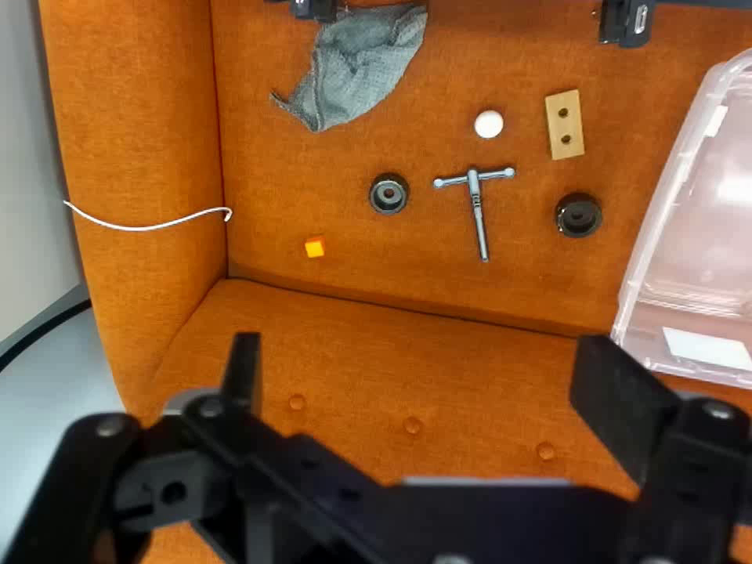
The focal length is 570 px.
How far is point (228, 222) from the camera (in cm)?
100.2
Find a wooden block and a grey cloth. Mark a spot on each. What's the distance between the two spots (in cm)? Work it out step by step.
Wooden block: at (562, 103), depth: about 76.5 cm
Grey cloth: at (366, 45), depth: about 78.4 cm
Gap in the image plane: about 27.1 cm
Depth gap = 78.4 - 76.5 = 1.9 cm
Total distance = sqrt(gap in the image plane^2 + depth gap^2) = sqrt(27.1^2 + 1.9^2) = 27.2 cm
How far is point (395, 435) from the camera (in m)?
0.808
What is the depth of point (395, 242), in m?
0.930
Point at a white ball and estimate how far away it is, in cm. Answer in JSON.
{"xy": [489, 124], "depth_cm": 78.6}
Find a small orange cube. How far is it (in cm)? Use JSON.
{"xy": [315, 244], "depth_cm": 96.6}
